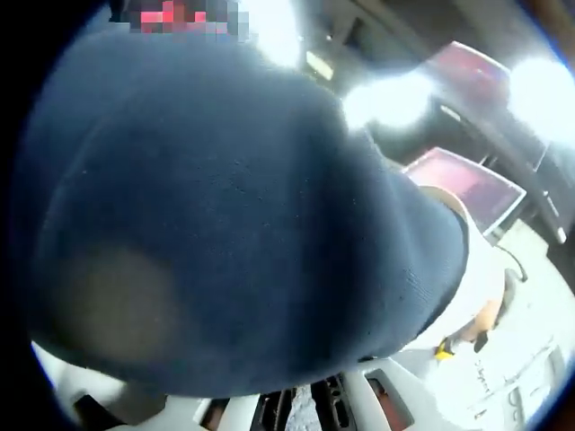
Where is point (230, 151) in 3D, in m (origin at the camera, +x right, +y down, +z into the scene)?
(-0.021, -0.022, 0.052)

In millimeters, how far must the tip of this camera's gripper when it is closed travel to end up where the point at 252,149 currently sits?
111

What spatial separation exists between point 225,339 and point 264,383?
2.5 cm

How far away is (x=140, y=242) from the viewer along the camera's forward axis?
4.9cm

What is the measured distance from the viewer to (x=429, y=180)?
0.387m

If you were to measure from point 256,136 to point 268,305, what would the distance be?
0.051 metres

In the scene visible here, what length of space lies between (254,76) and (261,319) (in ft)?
0.262

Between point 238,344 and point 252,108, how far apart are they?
0.077 metres

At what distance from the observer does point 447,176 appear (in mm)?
345

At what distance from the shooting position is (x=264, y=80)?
0.166ft

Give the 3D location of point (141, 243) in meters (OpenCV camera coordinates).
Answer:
(-0.055, 0.007, 0.049)

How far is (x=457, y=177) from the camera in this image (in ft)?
1.040

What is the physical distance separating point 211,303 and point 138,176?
0.052 meters

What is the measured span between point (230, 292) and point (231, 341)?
0.019 metres

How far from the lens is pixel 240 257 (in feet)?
0.171

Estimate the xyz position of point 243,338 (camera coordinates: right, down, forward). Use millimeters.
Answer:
(-18, 37, 52)

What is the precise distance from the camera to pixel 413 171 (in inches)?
18.13

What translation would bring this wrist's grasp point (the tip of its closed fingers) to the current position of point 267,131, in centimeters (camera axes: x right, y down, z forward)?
(-2.1, -8.3, -7.5)

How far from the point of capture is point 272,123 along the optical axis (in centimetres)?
5.2

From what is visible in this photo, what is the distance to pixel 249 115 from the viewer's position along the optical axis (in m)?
0.051
